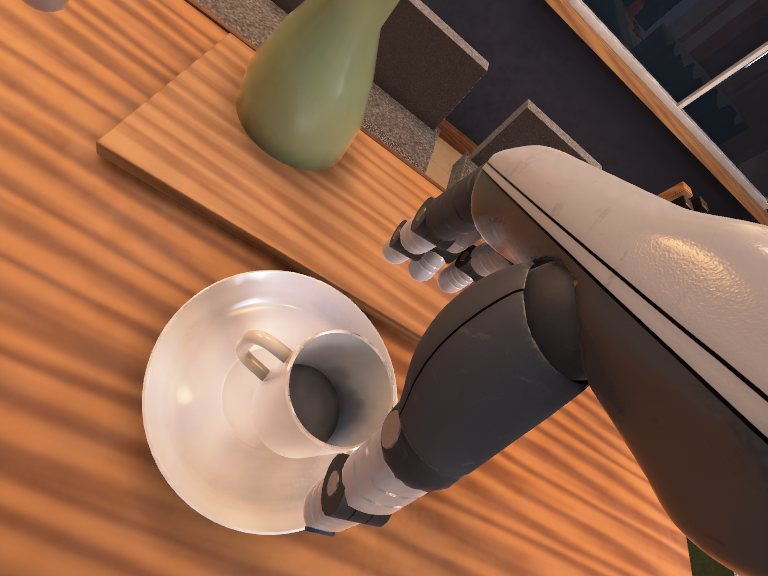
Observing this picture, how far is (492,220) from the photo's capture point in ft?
0.460

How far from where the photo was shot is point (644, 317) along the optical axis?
7.7cm

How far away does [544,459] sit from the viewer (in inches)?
23.27

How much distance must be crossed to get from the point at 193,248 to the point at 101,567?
288mm

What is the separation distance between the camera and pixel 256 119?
491 millimetres

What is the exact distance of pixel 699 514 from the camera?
70 mm

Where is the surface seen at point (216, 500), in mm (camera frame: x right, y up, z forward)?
(-137, -173, 328)

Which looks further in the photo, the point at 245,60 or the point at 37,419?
the point at 245,60

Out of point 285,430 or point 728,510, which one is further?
point 285,430

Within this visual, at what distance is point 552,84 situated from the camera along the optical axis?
2.220m

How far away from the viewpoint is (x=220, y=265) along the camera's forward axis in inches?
17.61

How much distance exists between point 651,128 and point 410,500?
2.765 m

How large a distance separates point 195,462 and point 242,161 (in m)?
0.338

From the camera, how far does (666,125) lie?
2071mm

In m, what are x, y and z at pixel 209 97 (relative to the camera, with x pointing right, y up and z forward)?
(-0.219, 0.239, 0.505)

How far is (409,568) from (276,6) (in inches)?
50.10

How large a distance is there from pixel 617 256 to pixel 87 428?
1.315ft

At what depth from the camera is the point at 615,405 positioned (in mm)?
83

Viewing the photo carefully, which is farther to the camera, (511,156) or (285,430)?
(285,430)

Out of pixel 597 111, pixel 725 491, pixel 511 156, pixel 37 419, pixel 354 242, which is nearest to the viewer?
pixel 725 491

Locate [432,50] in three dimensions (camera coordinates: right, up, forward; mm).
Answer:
(128, 626, 1061)

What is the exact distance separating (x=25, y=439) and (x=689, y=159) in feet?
9.873

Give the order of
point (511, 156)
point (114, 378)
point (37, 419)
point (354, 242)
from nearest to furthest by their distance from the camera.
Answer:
point (511, 156), point (37, 419), point (114, 378), point (354, 242)
